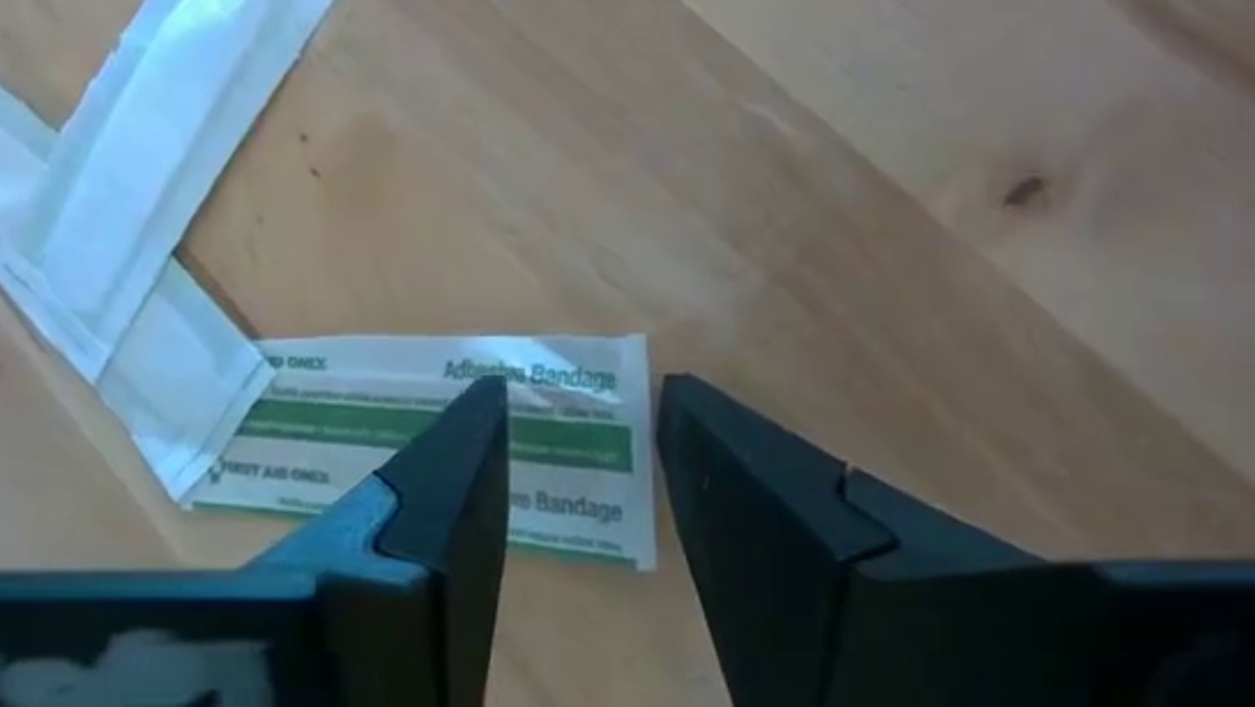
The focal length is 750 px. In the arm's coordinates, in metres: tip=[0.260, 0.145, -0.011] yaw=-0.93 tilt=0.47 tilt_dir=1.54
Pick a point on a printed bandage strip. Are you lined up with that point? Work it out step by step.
Printed bandage strip: at (569, 441)
Where the gripper would land: (610, 409)
Gap right in the image: about -0.006 m
Gap up in the image: about -0.006 m
Image right, in the arm's axes = (cos(yaw), sin(yaw)) = (cos(-0.93), sin(-0.93)) = (0.598, -0.802)
Image up, in the arm's axes = (-sin(yaw), cos(yaw)) = (0.802, 0.598)
Move = gap right * image right + gap up * image up = -0.006 * (0.598, -0.802) + (-0.006) * (0.802, 0.598) = (-0.008, 0.001) m
New position = tip + move = (0.260, 0.145) + (-0.008, 0.001) = (0.252, 0.146) m
Distance to move = sqrt((-0.008)^2 + 0.001^2) = 0.008 m
Lined up (within 0.02 m)? 0.008 < 0.02, so yes
